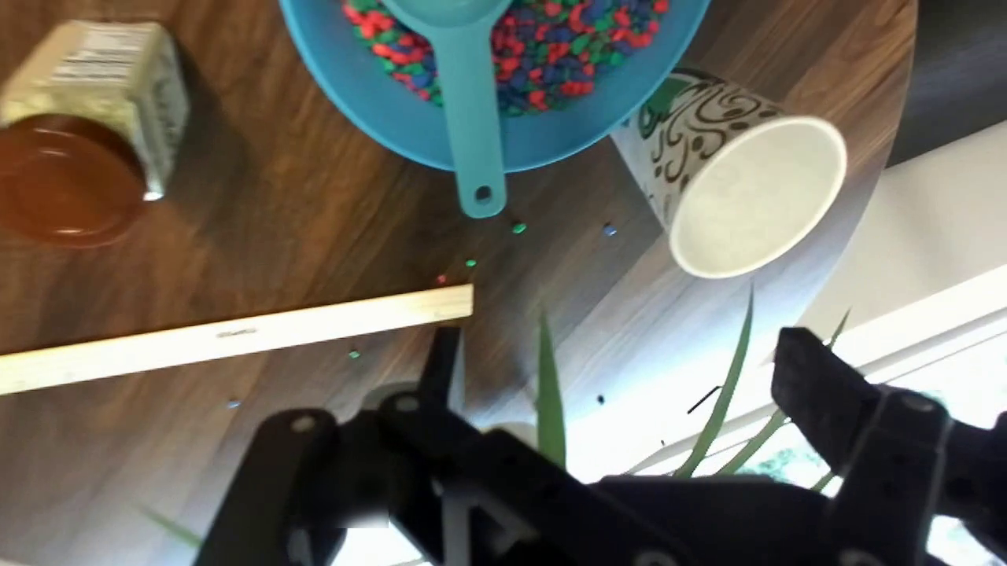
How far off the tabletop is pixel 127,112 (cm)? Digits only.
8.1

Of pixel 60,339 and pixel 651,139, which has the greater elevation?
pixel 651,139

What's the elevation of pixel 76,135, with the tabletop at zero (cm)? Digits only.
10.2

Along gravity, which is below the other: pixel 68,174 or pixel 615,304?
pixel 615,304

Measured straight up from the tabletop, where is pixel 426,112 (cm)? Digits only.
4.1

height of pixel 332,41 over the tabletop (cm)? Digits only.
4.6

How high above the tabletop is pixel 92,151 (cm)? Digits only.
10.3

